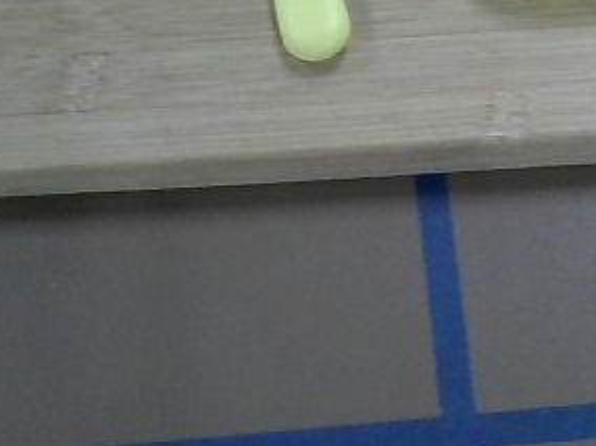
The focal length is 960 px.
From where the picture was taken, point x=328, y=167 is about 0.298 m away.
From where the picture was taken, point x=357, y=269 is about 0.290 m away.
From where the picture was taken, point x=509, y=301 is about 0.277 m away.
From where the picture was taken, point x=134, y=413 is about 0.282 m away.
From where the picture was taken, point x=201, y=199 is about 0.310 m away.
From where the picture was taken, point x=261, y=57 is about 0.311 m away.
